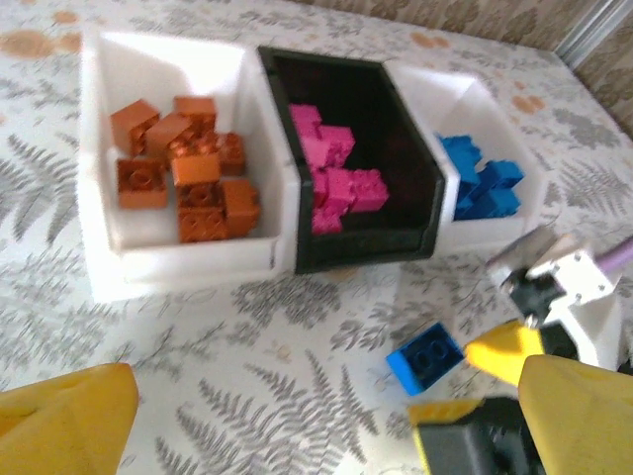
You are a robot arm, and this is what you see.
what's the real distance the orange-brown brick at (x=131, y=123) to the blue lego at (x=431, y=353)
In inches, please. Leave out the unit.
10.9
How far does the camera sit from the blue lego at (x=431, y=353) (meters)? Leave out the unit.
0.274
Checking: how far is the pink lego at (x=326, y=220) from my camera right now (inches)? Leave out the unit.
12.0
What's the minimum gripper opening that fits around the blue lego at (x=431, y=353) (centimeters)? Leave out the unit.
3.1
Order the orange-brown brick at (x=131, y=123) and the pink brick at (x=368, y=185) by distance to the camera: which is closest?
orange-brown brick
